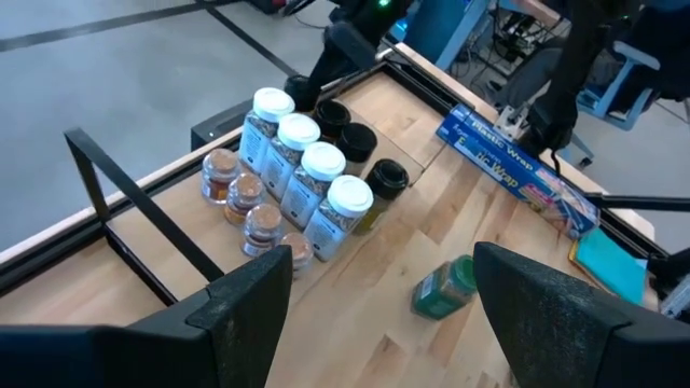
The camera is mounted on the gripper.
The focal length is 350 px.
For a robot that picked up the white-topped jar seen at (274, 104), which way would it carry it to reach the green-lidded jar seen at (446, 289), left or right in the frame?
Right.

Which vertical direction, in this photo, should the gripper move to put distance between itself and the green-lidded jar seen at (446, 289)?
Up.

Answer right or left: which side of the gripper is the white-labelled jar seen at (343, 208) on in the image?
Left.

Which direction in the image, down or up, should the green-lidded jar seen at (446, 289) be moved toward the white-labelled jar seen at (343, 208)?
Up.

